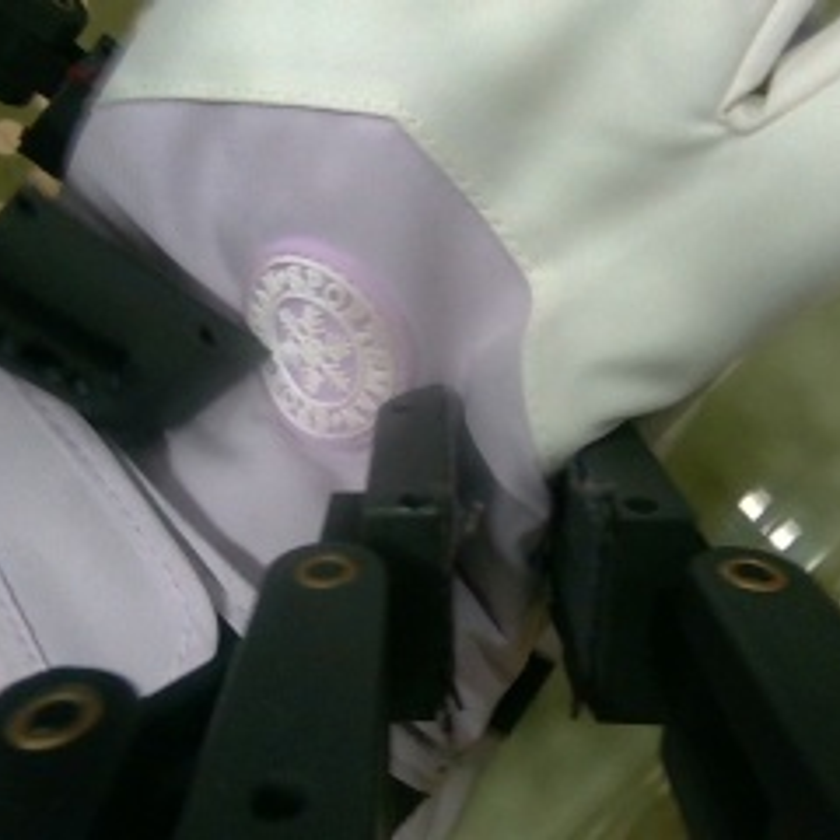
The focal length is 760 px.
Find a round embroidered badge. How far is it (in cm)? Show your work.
Location: (327, 348)
Endpoints: (300, 257), (351, 439)
Apparent span = sqrt((351 - 300)^2 + (439 - 257)^2) = 189 px
Physical span ≈ 2.3 cm
Depth = focal length * physical span / apparent span = 760 * 2.3 / 189 = 9.2 cm
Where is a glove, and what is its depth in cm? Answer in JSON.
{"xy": [656, 194], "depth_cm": 7.8}
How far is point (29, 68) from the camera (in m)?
0.123
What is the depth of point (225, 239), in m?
0.095
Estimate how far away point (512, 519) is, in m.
0.090
